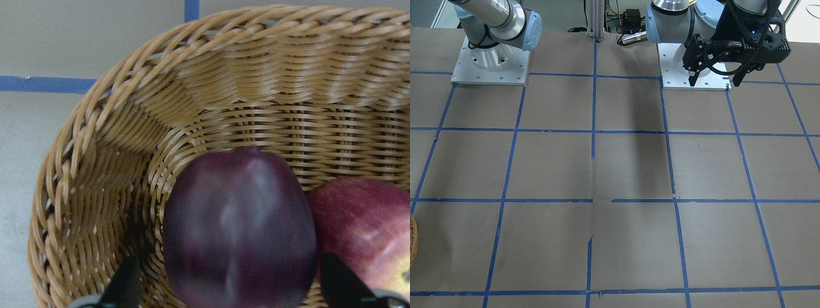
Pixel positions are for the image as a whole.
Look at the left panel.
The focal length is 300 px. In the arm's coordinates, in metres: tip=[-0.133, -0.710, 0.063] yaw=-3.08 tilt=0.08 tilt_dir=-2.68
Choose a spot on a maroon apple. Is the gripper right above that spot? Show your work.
Maroon apple: pixel (240, 224)
Going straight down, the gripper lands at: (228, 261)
Offset right in the picture: about 0.003 m
Offset up in the picture: about 0.027 m
Picture right, in the arm's axes = (cos(yaw), sin(yaw)) = (cos(-3.08), sin(-3.08)) = (-0.998, -0.062)
Picture up, in the arm's axes = (-sin(yaw), cos(yaw)) = (0.062, -0.998)
Move = offset right * picture right + offset up * picture up = 0.003 * (-0.998, -0.062) + 0.027 * (0.062, -0.998) = (-0.001, -0.027) m
Target = tip + move = (-0.133, -0.710) + (-0.001, -0.027) = (-0.134, -0.737) m
Length of the move = sqrt((-0.001)^2 + (-0.027)^2) = 0.027 m
Lined up (within 0.02 m)? 0.027 >= 0.02, so no
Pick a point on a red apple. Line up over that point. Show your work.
Red apple: pixel (365, 231)
Going straight down, the gripper lands at: (228, 261)
Offset right in the picture: about 0.065 m
Offset up in the picture: about 0.019 m
Picture right, in the arm's axes = (cos(yaw), sin(yaw)) = (cos(-3.08), sin(-3.08)) = (-0.998, -0.062)
Picture up, in the arm's axes = (-sin(yaw), cos(yaw)) = (0.062, -0.998)
Move = offset right * picture right + offset up * picture up = 0.065 * (-0.998, -0.062) + 0.019 * (0.062, -0.998) = (-0.064, -0.023) m
Target = tip + move = (-0.133, -0.710) + (-0.064, -0.023) = (-0.197, -0.733) m
Length of the move = sqrt((-0.064)^2 + (-0.023)^2) = 0.068 m
Lined up to begin with (within 0.02 m)? 0.068 >= 0.02, so no
